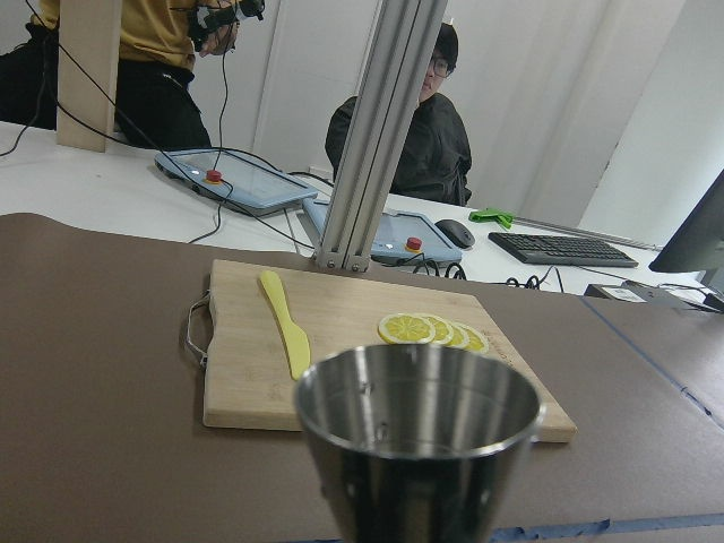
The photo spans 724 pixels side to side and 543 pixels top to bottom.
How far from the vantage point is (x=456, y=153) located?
1.65m

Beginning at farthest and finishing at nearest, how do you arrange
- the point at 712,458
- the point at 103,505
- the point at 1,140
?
the point at 1,140 > the point at 712,458 > the point at 103,505

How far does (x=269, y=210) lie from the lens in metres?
1.04

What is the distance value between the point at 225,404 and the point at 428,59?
40.8 centimetres

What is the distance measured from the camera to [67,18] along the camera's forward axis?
0.99 metres

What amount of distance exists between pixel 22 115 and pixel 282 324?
1101 mm

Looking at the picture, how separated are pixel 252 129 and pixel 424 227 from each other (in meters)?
1.57

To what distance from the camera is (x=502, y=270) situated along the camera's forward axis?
3.725ft

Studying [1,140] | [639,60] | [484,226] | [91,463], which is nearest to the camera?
[91,463]

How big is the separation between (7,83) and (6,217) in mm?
894

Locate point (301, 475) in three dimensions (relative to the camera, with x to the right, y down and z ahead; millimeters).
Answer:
(-43, 140, 367)

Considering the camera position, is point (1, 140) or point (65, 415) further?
point (1, 140)

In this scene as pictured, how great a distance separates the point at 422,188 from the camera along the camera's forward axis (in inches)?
60.50

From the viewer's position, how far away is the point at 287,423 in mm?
396

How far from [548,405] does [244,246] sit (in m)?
0.58

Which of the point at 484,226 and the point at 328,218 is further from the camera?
the point at 484,226

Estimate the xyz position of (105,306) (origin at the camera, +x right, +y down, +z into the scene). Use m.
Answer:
(-0.232, 0.029, 0.475)

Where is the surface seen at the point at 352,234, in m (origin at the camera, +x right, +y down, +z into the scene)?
(-0.013, -0.049, 0.645)

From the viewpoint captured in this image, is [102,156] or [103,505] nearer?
[103,505]

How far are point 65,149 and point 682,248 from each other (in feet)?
3.95

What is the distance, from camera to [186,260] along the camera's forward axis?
0.59m

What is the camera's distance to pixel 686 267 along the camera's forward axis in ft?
3.28

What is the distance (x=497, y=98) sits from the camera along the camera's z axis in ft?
8.95
